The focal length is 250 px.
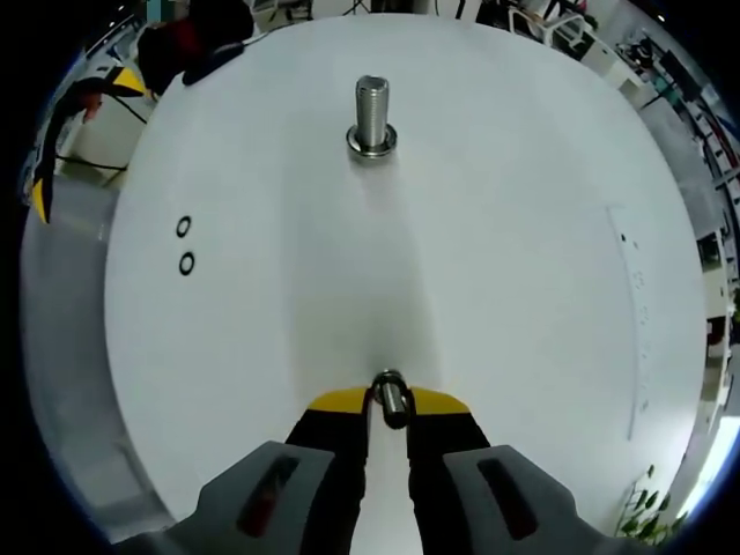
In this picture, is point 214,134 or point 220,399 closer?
point 220,399

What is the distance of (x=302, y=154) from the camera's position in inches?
6.58

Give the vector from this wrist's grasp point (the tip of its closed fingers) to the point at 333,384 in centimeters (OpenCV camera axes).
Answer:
(-3.2, 0.0, 1.5)

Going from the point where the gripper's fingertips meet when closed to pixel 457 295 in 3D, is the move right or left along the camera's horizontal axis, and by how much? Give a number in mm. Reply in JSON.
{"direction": "right", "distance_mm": 46}

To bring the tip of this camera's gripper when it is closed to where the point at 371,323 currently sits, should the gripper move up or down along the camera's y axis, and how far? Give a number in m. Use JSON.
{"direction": "up", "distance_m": 0.038}

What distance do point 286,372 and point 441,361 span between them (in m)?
0.10

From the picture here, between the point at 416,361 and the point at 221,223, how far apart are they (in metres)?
0.17

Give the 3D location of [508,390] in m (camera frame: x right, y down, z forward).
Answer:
(0.090, 0.074, 0.141)

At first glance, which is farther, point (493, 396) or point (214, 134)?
point (214, 134)

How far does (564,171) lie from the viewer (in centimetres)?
17.7

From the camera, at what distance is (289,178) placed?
16.3 centimetres

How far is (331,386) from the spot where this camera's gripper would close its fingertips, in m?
0.04

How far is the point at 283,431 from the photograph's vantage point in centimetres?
13.3

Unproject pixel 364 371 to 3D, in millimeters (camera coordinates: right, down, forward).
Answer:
(-8, 54, 142)

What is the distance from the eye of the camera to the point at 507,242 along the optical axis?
0.523 ft

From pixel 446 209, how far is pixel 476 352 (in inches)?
3.88

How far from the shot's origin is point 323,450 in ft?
0.20

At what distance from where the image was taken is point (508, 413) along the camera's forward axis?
0.454 ft

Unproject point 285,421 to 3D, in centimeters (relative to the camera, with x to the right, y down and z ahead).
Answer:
(-6.2, 9.1, 13.4)

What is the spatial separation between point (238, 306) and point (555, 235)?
0.25 m

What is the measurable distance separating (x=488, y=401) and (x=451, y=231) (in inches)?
4.69

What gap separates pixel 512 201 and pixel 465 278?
7.9 cm

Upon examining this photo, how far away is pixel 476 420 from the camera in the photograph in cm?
13.8

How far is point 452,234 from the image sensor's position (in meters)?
0.16

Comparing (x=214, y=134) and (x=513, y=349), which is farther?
(x=214, y=134)
